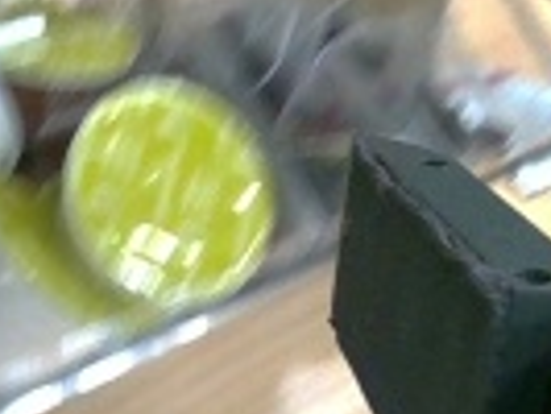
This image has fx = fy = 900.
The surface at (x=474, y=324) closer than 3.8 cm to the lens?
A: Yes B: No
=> B
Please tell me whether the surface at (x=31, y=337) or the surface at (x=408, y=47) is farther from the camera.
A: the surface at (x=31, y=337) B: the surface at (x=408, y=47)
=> B
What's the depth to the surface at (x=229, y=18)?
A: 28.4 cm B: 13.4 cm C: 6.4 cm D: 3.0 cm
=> A
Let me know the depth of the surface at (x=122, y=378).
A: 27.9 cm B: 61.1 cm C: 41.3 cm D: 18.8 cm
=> A
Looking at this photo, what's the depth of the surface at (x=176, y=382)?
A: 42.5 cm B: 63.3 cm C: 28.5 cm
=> C
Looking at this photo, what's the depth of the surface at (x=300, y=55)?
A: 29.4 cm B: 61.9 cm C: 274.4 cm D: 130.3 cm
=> A
